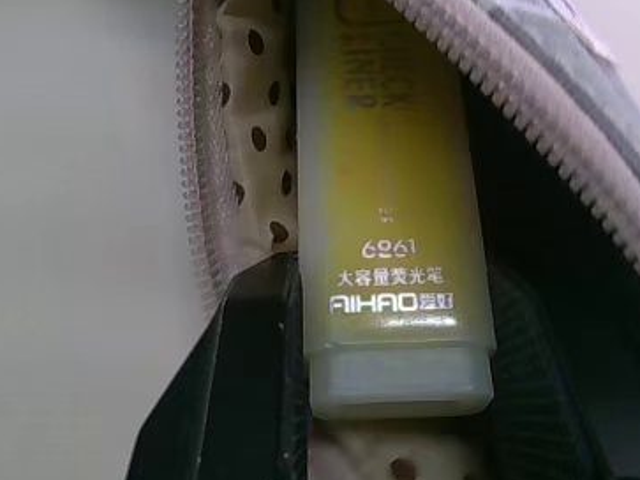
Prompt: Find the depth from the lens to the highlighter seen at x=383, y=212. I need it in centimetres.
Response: 8.8

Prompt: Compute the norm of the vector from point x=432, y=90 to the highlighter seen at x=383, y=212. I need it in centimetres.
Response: 1.9

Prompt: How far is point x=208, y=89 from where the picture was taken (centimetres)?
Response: 10.1

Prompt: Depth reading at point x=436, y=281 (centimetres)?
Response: 8.3

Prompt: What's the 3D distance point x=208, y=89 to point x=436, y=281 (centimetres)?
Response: 4.4

